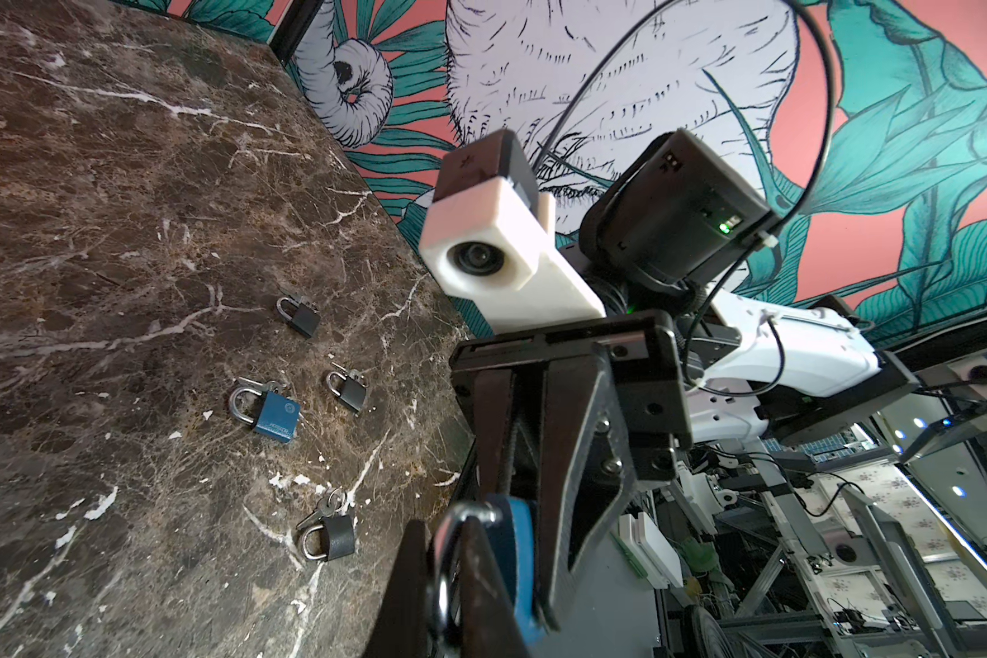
my fingertips and the small silver key seen at x=331, y=504, less than 200mm apart?
Answer: Nope.
Does the smaller blue padlock seen at x=279, y=411 lie left or right of the jaws? Answer in a sentence.
Answer: For alignment with the smaller blue padlock seen at x=279, y=411, the direction of travel is left.
How far ahead of the fingertips, along the approach axis, is the smaller blue padlock seen at x=279, y=411? Answer in a sentence.
Answer: The remaining forward travel before the fingers are even with the smaller blue padlock seen at x=279, y=411 is 223mm.
